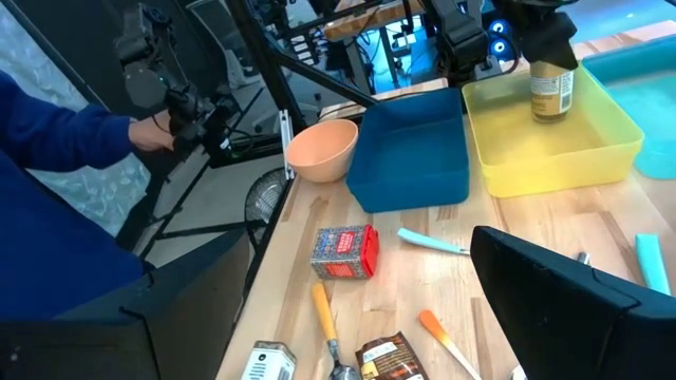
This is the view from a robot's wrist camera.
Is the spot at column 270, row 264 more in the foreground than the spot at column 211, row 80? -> Yes.
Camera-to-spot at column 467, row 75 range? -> Approximately 65.1 centimetres.
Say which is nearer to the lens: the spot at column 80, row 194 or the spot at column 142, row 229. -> The spot at column 80, row 194.
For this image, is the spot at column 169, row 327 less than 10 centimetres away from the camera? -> Yes.
